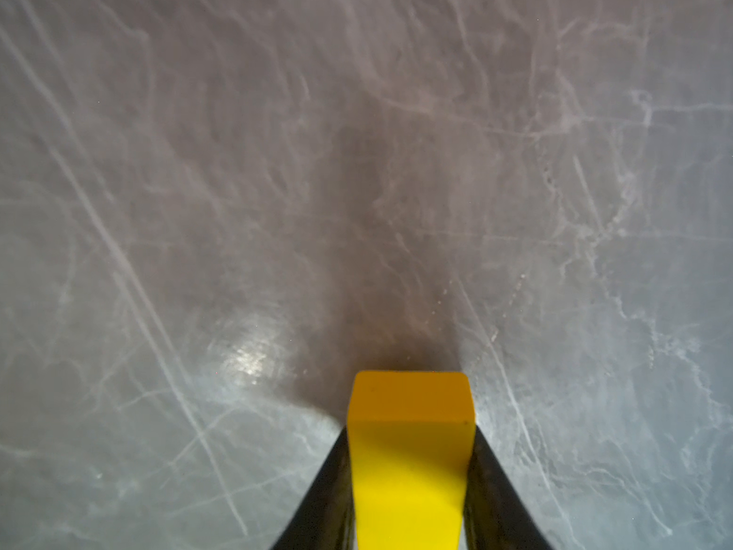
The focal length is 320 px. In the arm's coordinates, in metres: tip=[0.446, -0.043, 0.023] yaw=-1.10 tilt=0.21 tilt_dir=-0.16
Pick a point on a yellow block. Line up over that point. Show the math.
Yellow block: pixel (409, 455)
Going straight down, the gripper lands at: (411, 441)
Offset right in the picture ≈ -0.003 m
Offset up in the picture ≈ 0.008 m (measured in the arm's xy plane; from this camera angle, the point appears below the landing spot)
Picture right, in the arm's axes = (cos(yaw), sin(yaw)) = (cos(-1.10), sin(-1.10)) = (0.454, -0.891)
Picture up, in the arm's axes = (-sin(yaw), cos(yaw)) = (0.891, 0.454)
Move = offset right × picture right + offset up × picture up = -0.003 × (0.454, -0.891) + 0.008 × (0.891, 0.454) = (0.006, 0.006) m
Target = tip + move = (0.446, -0.043) + (0.006, 0.006) = (0.452, -0.037) m
Distance to move = √(0.006² + 0.006²) = 0.008 m
Lined up before the move (within 0.02 m)? 0.008 < 0.02, so yes
